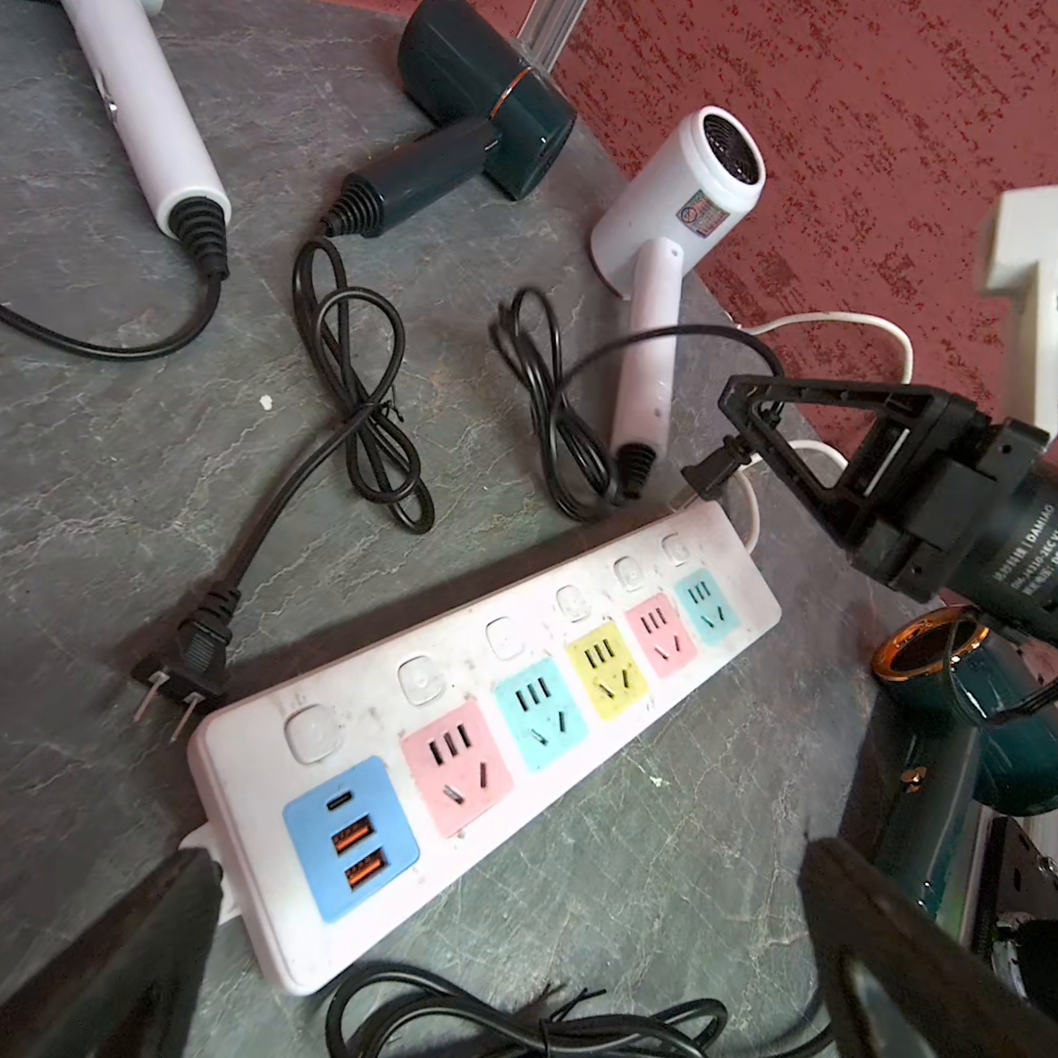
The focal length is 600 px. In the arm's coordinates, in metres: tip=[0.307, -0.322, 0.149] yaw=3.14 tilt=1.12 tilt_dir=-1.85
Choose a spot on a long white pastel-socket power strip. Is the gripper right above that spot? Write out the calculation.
Long white pastel-socket power strip: pixel (373, 772)
Going straight down, the gripper lands at: (323, 910)
Offset right in the picture ≈ 0.010 m
Offset up in the picture ≈ 0.037 m
Picture right, in the arm's axes = (cos(yaw), sin(yaw)) = (cos(3.14), sin(3.14)) = (-1.000, 0.002)
Picture up, in the arm's axes = (-sin(yaw), cos(yaw)) = (-0.002, -1.000)
Move = offset right · picture right + offset up · picture up = 0.010 · (-1.000, 0.002) + 0.037 · (-0.002, -1.000) = (-0.010, -0.037) m
New position = tip + move = (0.307, -0.322) + (-0.010, -0.037) = (0.297, -0.359) m
Distance to move = √((-0.010)² + (-0.037)²) = 0.038 m
Lined up (within 0.02 m)? 0.038 ≥ 0.02, so no
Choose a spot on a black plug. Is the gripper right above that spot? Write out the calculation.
Black plug: pixel (183, 672)
Going straight down, the gripper lands at: (323, 910)
Offset right in the picture ≈ -0.052 m
Offset up in the picture ≈ 0.060 m
Picture right, in the arm's axes = (cos(yaw), sin(yaw)) = (cos(3.14), sin(3.14)) = (-1.000, 0.002)
Picture up, in the arm's axes = (-sin(yaw), cos(yaw)) = (-0.002, -1.000)
Move = offset right · picture right + offset up · picture up = -0.052 · (-1.000, 0.002) + 0.060 · (-0.002, -1.000) = (0.052, -0.060) m
New position = tip + move = (0.307, -0.322) + (0.052, -0.060) = (0.359, -0.382) m
Distance to move = √(0.052² + (-0.060)²) = 0.079 m
Lined up (within 0.02 m)? 0.079 ≥ 0.02, so no
